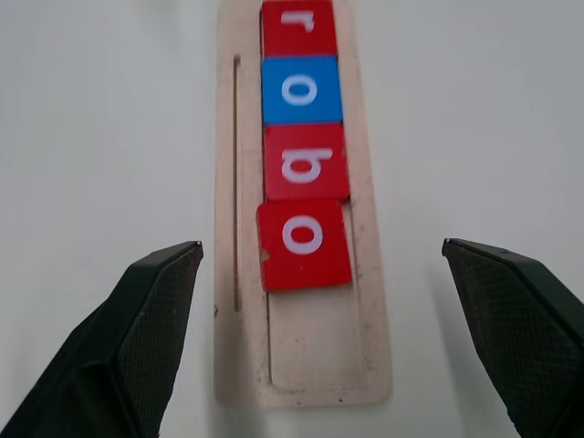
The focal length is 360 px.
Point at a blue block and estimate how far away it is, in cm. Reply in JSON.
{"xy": [301, 90], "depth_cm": 14.4}
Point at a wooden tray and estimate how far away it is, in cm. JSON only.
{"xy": [311, 347], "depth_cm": 12.1}
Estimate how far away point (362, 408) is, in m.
0.120
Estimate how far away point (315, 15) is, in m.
0.157
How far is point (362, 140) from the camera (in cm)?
14.8
